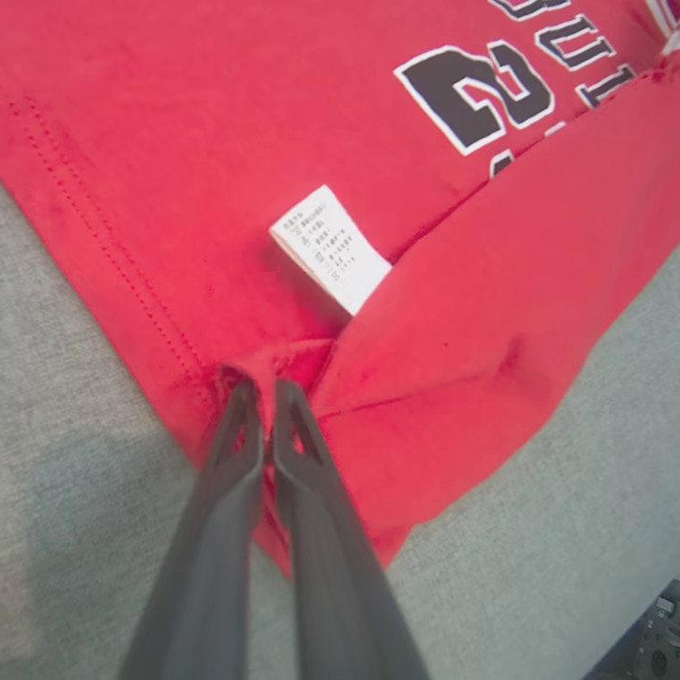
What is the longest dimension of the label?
I'd guess 3.3 centimetres.
